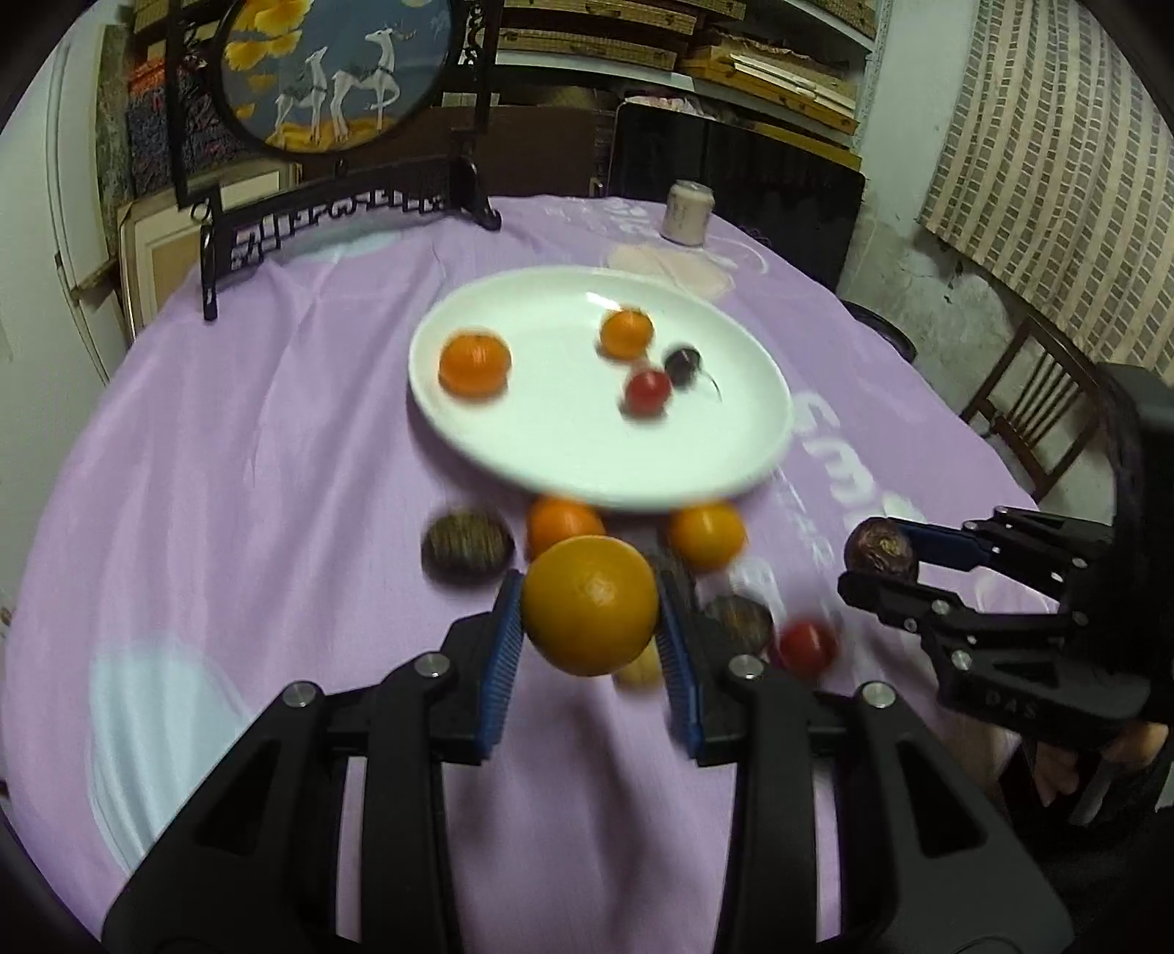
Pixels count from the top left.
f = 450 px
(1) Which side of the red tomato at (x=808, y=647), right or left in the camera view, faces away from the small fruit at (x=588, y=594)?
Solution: Right.
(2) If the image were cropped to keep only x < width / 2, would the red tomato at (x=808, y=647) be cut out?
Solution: Yes.
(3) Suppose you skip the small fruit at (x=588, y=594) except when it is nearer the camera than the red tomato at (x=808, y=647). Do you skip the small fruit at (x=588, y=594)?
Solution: No.
